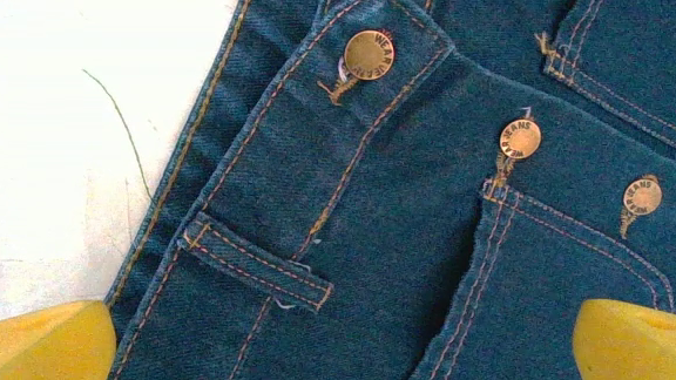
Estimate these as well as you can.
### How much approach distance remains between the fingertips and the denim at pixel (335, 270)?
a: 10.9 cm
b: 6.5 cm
b

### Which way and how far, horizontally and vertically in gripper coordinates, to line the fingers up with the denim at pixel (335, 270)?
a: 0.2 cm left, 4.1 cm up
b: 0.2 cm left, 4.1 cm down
b

